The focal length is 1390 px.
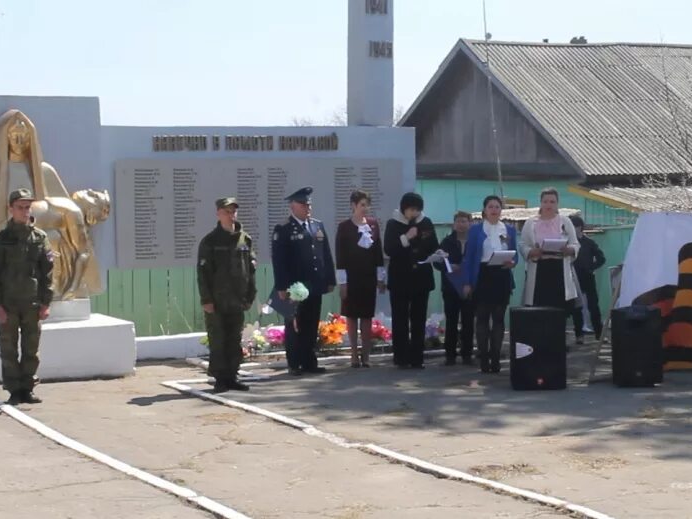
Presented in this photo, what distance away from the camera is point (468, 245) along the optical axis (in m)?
13.9

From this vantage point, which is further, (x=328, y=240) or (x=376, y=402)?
(x=328, y=240)

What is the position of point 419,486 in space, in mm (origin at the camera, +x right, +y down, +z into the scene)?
(451, 1393, 8545)

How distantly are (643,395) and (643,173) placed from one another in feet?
57.1

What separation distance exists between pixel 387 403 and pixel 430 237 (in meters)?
2.86

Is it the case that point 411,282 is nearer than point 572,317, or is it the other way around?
point 411,282

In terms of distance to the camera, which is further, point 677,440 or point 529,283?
point 529,283

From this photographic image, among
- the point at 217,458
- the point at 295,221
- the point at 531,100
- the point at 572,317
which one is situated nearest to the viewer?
the point at 217,458

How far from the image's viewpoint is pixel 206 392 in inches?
491

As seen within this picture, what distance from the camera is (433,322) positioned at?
16216 millimetres

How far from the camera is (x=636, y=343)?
1251cm

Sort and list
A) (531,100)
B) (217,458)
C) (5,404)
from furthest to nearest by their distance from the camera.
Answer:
(531,100) → (5,404) → (217,458)

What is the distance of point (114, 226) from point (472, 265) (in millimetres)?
4099

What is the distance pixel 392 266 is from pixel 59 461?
5566 millimetres

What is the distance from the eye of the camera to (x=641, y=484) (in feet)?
27.7

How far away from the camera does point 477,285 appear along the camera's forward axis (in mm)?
13664

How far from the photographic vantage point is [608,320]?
43.2ft

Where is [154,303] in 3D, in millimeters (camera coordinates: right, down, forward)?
(-2223, 511, 16132)

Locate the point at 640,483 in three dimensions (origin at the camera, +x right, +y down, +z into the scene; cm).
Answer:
(179, 136, 847)

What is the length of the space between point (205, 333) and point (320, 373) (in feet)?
7.53

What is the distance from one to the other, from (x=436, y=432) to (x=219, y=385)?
2.83 metres

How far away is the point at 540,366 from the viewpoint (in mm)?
12435

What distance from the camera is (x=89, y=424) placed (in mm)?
10845
